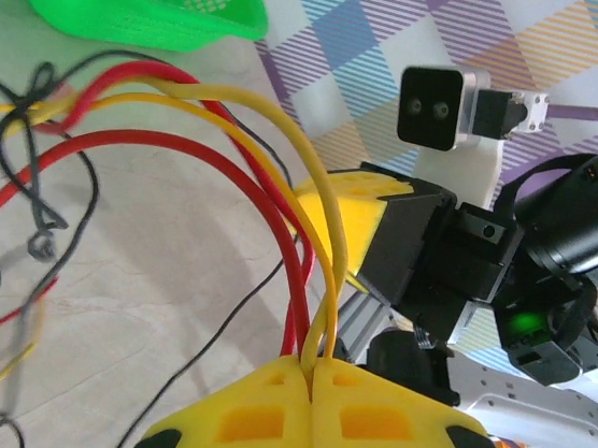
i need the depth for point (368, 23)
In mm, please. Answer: Around 662mm
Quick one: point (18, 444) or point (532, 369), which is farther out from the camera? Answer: Point (532, 369)
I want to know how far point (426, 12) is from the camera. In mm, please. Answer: Around 625mm
